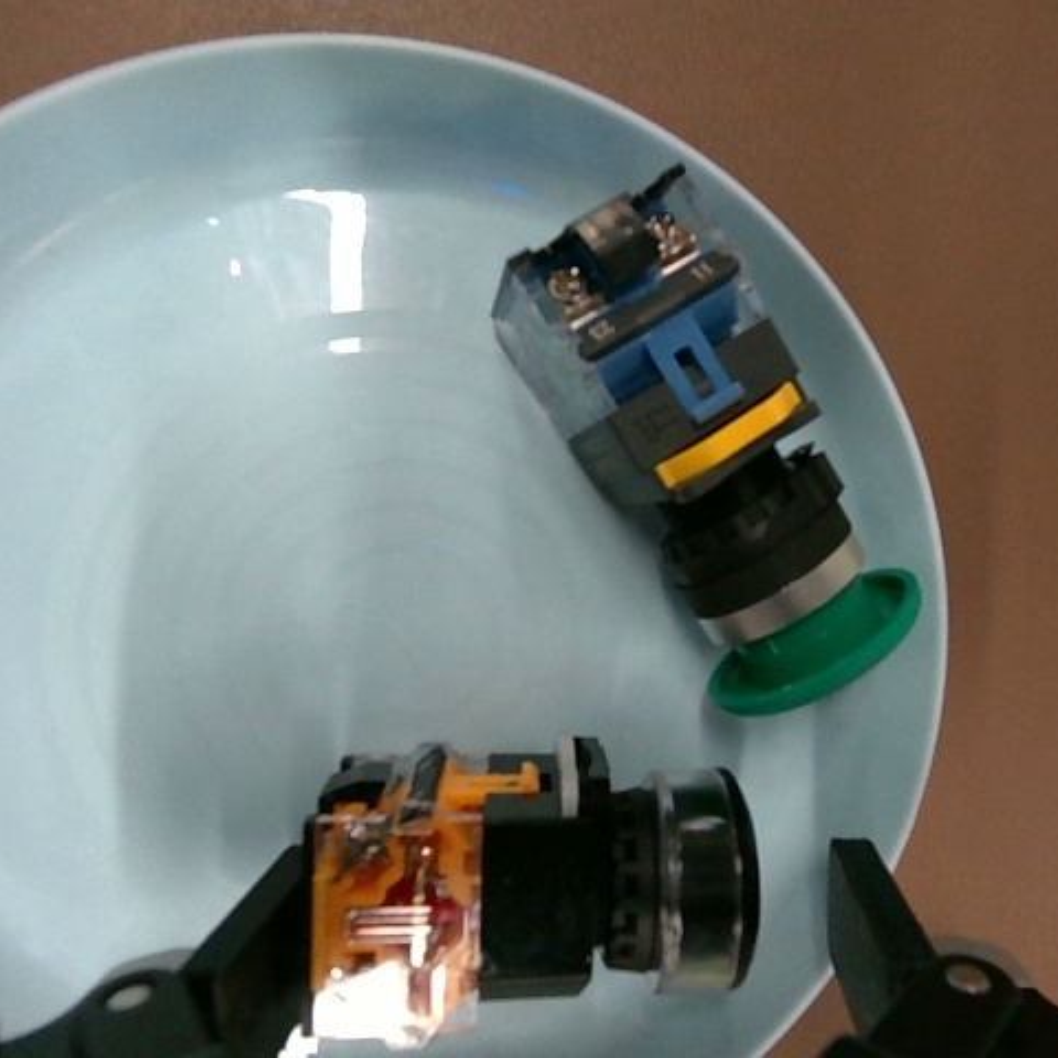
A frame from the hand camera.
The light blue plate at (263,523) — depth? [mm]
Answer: 142mm
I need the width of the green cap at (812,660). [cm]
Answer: 1.2cm
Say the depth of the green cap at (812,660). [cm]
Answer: 13.2cm
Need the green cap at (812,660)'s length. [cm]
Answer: 3.6cm
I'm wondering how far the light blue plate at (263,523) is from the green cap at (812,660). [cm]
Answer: 9.2cm
